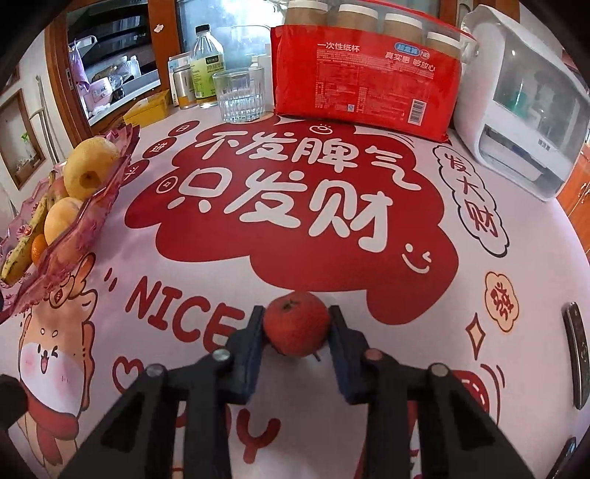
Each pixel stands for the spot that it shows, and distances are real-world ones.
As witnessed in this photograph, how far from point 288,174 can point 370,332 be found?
6.29 inches

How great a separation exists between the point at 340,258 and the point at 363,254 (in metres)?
0.017

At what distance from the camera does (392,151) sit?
0.246 metres

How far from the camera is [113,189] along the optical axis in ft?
0.417

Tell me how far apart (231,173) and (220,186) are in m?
0.022

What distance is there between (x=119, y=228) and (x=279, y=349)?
196mm

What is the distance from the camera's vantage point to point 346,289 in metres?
0.139

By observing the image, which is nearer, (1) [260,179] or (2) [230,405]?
(2) [230,405]

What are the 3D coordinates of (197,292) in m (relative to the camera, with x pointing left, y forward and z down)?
(0.065, 0.137, 0.025)

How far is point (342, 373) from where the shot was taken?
0.077m

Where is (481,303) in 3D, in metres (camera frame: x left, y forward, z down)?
(-0.142, 0.127, 0.038)

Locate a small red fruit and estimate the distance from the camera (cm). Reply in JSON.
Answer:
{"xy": [297, 322], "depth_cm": 9.5}

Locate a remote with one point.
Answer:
[579,350]

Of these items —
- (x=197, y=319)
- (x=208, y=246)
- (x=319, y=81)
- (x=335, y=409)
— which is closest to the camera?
(x=335, y=409)

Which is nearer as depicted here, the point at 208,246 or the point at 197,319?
the point at 197,319

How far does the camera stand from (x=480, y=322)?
0.118 m

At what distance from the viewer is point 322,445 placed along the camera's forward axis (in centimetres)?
8.4

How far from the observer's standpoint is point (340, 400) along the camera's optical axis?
9.9 cm

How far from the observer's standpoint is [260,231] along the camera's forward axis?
0.545 ft

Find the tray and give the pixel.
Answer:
(92, 217)
